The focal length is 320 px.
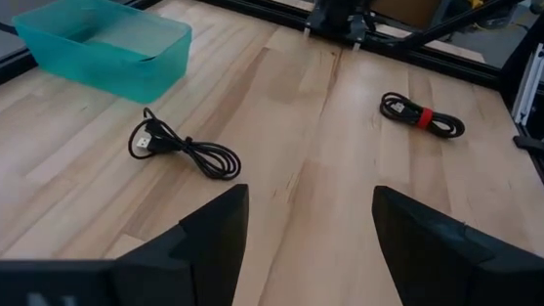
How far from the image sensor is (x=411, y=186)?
393mm

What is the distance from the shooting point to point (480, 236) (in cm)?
6.9

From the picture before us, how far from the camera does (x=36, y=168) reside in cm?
32.5

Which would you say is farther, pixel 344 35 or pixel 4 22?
pixel 4 22

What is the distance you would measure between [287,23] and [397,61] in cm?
24.8

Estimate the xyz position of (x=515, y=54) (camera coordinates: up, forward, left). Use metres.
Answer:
(0.194, 0.591, -0.478)

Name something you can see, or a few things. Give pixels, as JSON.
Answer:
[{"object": "black cable", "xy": [184, 147]}, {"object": "red tie", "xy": [421, 118]}]

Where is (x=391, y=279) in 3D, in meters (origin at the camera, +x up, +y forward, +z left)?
(-0.121, 0.299, -0.114)

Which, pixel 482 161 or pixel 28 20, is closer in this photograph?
pixel 28 20

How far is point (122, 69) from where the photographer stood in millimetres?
389

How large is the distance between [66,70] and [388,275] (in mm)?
460

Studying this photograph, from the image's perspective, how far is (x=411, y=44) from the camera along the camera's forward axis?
2.106ft

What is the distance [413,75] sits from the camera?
617 mm

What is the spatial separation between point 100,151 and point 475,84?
68.8 centimetres

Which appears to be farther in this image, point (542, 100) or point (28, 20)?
point (542, 100)

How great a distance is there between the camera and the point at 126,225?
0.975 ft

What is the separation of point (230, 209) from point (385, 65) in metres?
0.625

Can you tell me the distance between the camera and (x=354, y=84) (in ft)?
1.809
